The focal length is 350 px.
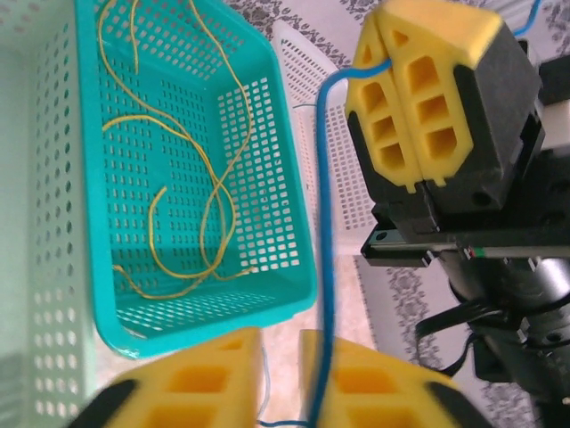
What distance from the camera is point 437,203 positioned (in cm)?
13.0

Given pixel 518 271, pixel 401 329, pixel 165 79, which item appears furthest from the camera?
pixel 401 329

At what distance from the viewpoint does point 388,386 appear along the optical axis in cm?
6.7

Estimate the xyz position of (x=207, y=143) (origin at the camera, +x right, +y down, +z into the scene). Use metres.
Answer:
(-0.095, -0.099, 0.469)

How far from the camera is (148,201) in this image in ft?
1.221

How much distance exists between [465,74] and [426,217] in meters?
0.051

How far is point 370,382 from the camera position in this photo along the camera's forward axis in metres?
0.072

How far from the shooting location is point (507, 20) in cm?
64.8

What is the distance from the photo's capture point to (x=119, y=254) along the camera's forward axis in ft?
1.094

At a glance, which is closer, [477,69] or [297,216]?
[477,69]

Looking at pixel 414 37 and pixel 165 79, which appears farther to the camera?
pixel 165 79

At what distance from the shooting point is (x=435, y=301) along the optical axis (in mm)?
745

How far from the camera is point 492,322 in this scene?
16.0 cm

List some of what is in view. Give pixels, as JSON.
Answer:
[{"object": "blue cable", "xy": [325, 224]}]

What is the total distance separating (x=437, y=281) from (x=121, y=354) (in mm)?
686

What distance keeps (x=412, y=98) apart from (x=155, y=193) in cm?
32.1

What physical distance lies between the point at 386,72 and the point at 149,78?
0.369 metres

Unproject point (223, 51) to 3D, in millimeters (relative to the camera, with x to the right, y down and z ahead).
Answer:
(-71, -209, 441)
